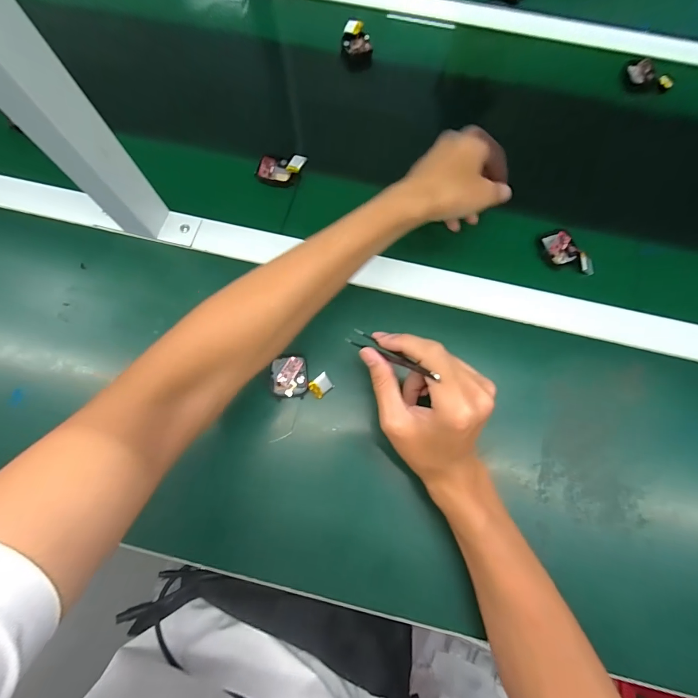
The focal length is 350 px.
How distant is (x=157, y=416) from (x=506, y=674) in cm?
31.8

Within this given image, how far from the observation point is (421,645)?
0.715 meters

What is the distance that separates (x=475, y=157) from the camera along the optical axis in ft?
0.978

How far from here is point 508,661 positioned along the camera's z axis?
263 mm

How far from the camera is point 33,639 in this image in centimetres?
14.2

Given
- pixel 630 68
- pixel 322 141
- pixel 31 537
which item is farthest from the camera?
pixel 322 141

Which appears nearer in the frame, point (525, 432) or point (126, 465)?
point (126, 465)

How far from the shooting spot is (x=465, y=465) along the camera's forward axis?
0.283 metres

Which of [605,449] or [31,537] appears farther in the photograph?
[605,449]

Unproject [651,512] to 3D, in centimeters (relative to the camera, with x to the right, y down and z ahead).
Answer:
(28.6, 15.4, 32.9)

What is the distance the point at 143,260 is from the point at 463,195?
361 mm

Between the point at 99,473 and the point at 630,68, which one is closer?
the point at 99,473

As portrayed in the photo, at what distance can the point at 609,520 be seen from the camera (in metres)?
0.322

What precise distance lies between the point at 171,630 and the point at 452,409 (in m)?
0.406

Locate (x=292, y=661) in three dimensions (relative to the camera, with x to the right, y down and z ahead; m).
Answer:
(-0.059, 0.328, 0.364)

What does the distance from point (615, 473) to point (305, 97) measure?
85.3 cm

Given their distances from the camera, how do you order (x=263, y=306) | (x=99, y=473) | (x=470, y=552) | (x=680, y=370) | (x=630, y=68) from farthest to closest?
(x=630, y=68) → (x=680, y=370) → (x=470, y=552) → (x=263, y=306) → (x=99, y=473)

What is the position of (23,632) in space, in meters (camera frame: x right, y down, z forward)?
(-0.127, 0.111, 0.136)

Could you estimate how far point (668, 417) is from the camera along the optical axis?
35.4cm

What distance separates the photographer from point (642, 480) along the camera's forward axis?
1.100 ft

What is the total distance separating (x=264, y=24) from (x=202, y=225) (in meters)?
0.409

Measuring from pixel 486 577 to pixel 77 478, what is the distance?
0.926 ft

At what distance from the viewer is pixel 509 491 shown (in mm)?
336
